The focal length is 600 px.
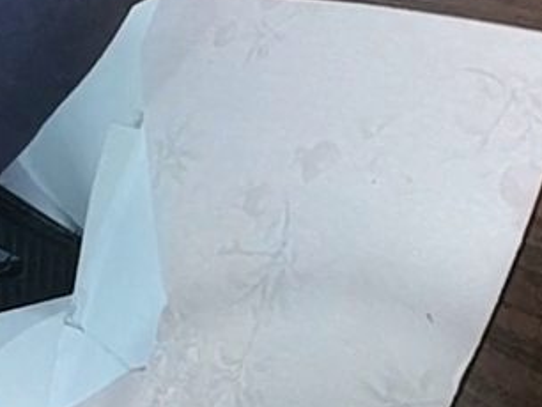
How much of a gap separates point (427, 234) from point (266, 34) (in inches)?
2.48

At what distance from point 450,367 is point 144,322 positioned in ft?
0.26

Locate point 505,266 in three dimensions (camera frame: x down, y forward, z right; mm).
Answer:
(10, 90, 37)

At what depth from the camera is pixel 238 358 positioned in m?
0.12

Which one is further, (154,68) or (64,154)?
(64,154)

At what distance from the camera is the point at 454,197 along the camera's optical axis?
0.10 meters

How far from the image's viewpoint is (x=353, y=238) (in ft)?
0.36

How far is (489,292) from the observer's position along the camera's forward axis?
0.297 feet

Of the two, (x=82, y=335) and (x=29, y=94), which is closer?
(x=82, y=335)

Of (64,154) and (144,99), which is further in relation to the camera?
(64,154)

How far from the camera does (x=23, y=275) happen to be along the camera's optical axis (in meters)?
0.15

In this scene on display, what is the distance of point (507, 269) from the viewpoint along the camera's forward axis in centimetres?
9.0

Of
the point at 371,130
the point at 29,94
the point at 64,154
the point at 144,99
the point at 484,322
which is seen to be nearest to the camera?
the point at 484,322

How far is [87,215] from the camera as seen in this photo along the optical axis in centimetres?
16.8

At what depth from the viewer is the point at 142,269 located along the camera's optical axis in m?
0.14

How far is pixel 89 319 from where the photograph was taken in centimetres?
15.6

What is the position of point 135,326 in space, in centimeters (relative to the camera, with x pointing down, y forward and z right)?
(3.0, 14.3, -3.3)

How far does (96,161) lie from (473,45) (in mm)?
113

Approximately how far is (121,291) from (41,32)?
128 millimetres

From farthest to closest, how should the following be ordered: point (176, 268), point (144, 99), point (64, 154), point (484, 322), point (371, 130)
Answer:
1. point (64, 154)
2. point (144, 99)
3. point (176, 268)
4. point (371, 130)
5. point (484, 322)

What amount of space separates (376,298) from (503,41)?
5.0 centimetres

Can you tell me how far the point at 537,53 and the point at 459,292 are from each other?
0.04 metres

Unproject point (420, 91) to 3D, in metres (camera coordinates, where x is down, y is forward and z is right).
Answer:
(-0.020, 0.107, 0.027)
